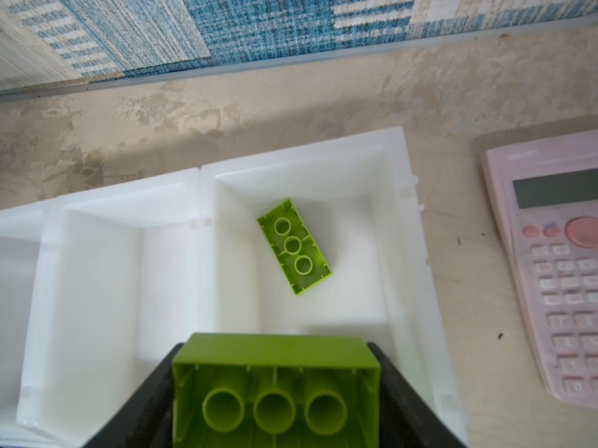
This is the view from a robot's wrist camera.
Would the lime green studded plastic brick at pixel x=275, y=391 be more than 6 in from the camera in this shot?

no

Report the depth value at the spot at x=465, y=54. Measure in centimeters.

22.4 cm

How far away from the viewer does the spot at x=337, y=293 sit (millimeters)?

201 mm

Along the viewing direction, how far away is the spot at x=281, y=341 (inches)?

3.5 in

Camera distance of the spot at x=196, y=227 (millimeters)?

146 mm

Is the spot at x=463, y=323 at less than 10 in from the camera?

yes

